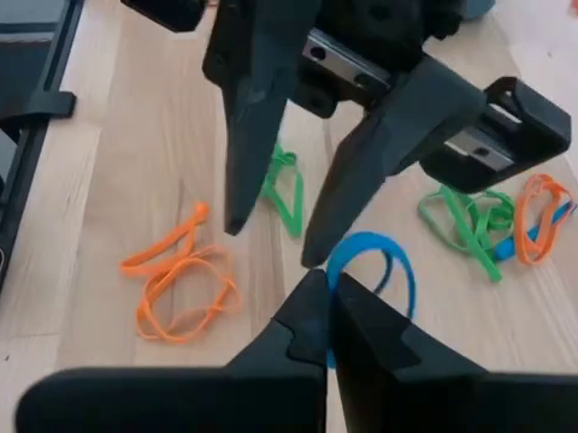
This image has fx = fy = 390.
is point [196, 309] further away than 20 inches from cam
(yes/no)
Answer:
No
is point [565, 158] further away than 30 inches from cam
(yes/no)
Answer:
No
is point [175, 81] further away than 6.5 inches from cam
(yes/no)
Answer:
Yes
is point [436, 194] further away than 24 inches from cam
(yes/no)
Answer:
No
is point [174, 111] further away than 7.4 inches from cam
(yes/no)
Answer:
Yes
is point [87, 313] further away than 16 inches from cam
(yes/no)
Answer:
No
